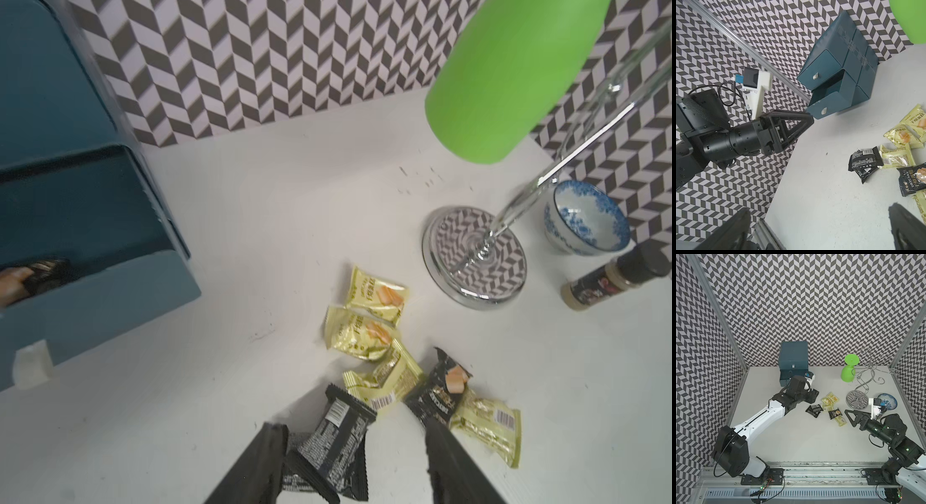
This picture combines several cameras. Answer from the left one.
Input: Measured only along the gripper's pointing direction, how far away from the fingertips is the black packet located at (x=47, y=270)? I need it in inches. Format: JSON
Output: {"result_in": 6.7}
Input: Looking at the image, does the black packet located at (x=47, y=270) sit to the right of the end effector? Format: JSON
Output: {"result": false}
